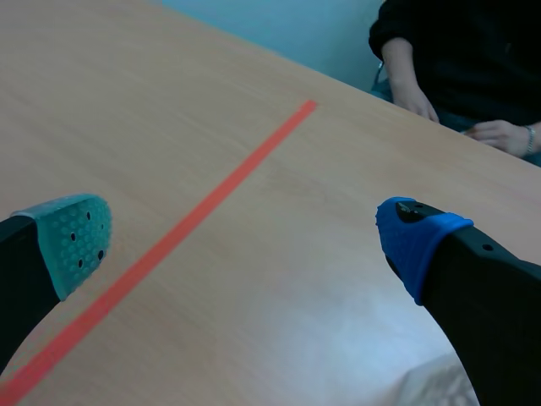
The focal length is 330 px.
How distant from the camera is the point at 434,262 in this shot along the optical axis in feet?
0.301

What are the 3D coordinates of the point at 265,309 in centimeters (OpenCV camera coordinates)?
(-1.1, 11.3, 34.4)

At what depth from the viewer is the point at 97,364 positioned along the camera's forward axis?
29.4 cm

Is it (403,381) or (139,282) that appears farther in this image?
(139,282)

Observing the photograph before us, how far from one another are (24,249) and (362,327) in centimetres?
33.0

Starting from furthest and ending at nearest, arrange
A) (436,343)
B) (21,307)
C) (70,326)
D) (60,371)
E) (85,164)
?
(85,164), (436,343), (70,326), (60,371), (21,307)

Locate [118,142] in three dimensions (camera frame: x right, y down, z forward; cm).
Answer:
(-22.3, -8.4, 46.7)

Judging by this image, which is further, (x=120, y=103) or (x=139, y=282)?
(x=120, y=103)

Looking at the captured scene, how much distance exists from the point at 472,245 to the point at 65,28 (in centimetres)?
81.0

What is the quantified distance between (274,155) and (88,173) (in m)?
0.251

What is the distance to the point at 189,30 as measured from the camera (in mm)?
685

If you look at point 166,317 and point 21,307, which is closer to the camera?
point 21,307

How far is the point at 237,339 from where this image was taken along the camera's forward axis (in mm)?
322

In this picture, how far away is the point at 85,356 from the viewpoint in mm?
296

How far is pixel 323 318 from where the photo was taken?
1.133 feet

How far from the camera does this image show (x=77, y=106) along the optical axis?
1.655ft

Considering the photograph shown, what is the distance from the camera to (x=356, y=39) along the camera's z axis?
103.6 cm

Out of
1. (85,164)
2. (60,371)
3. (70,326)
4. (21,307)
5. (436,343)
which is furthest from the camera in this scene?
(85,164)

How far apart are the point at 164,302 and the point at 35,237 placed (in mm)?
278

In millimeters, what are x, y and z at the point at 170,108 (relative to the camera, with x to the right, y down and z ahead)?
(-168, -148, 525)

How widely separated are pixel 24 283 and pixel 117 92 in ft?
1.762

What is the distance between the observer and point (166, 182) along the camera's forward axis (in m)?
0.432

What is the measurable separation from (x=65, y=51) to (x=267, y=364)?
635mm
